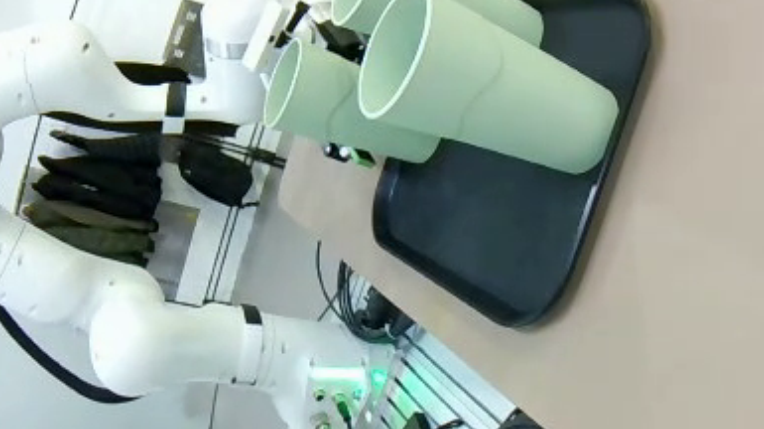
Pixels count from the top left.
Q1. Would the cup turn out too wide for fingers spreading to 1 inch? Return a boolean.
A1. true

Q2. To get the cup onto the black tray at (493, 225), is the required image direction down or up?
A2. down

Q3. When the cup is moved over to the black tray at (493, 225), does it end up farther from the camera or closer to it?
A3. farther

